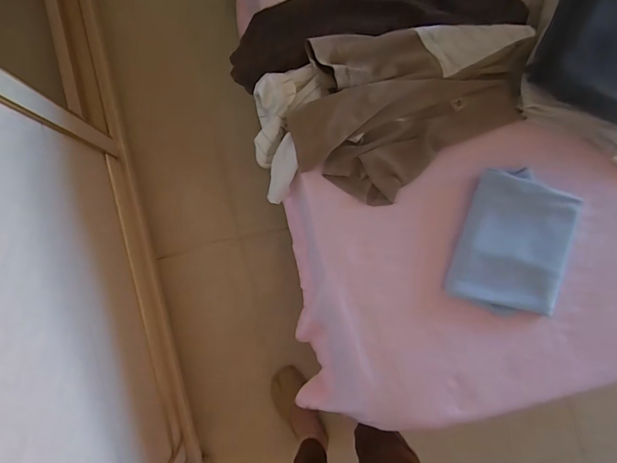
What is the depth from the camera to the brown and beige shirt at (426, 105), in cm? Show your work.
Edge pixels: (286, 118), (519, 118)
Physical size across the view ≈ 34.6 cm
Size in the image = 519 − 286 = 233 px
Focal length ≈ 380 px
Distance = focal length × physical size ÷ size in the image = 380 × 34.6 ÷ 233 = 56.4 cm
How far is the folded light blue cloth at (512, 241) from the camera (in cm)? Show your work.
Edge pixels: (528, 169), (487, 306)
Physical size across the view ≈ 21.3 cm
Size in the image = √((528 − 487)² + (306 − 169)²) = 143 px
Distance = focal length × physical size ÷ size in the image = 380 × 21.3 ÷ 143 = 56.6 cm
